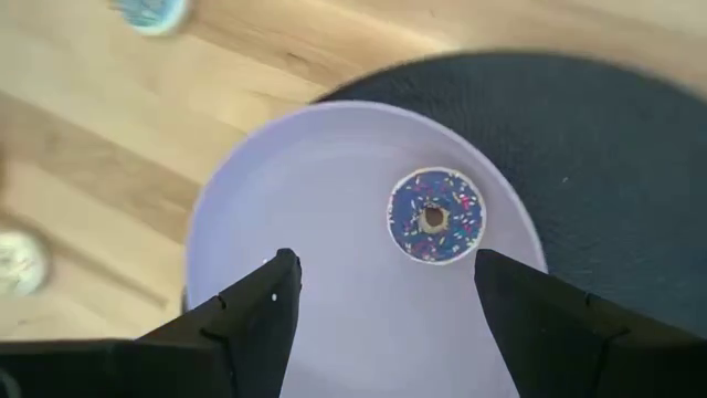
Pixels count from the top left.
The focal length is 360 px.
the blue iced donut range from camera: 17.4 cm.
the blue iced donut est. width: 4.7 cm.
